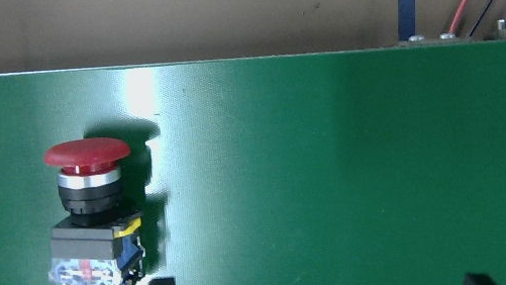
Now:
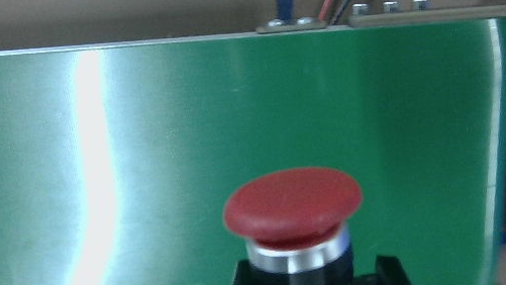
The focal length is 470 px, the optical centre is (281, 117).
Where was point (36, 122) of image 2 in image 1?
[172, 132]
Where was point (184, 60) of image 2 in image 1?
[323, 71]
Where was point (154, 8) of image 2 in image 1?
[276, 35]
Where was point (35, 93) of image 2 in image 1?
[175, 103]
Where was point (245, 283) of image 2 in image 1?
on the gripper
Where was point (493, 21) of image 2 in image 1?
out of view
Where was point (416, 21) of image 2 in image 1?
out of view
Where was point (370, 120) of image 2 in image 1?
out of view
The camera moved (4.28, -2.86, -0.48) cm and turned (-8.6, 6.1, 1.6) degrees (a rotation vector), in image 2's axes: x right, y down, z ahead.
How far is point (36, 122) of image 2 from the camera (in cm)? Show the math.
In image 1: (172, 132)
Lens distortion: small
Corrected for the turn = (172, 132) rotated by (8.6, -6.1, -1.6) degrees = (116, 64)
Shift in x = 116 − 36 = 80 px
Pixels from centre = 116 − 281 = -165 px
Depth = (focal length × move right − pixels from centre × move ahead) ÷ shift = (470 × 4.28 − (-165) × (-0.48)) ÷ 80 = (2011.6 − 79.2) ÷ 80 = 1932.4 ÷ 80 = 24.2 cm
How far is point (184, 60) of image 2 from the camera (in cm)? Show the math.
In image 1: (323, 71)
Lens distortion: small
Corrected for the turn = (323, 71) rotated by (8.6, -6.1, -1.6) degrees = (271, -2)
Shift in x = 271 − 184 = 87 px
Pixels from centre = 271 − 281 = -10 px
Depth = (focal length × move right − pixels from centre × move ahead) ÷ shift = (470 × 4.28 − (-10) × (-0.48)) ÷ 87 = (2011.6 − 4.8) ÷ 87 = 2006.8 ÷ 87 = 23.1 cm
